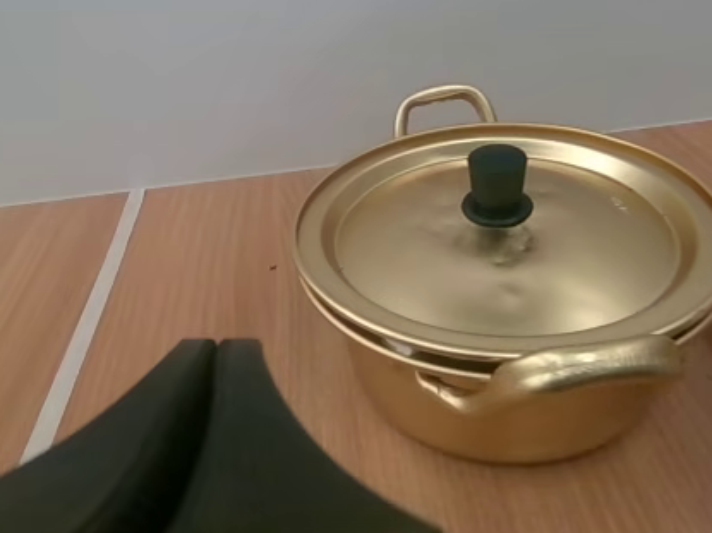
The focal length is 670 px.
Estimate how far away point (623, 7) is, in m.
0.43
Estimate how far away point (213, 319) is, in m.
0.36
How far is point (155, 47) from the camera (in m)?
0.45
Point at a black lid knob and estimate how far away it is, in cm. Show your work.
Location: (496, 203)
Edge pixels: (497, 144), (497, 227)
Apparent span = 227 - 144 = 83 px
True span ≈ 3.3 cm
Depth = focal length * true span / apparent span = 670 * 3.3 / 83 = 26.6 cm
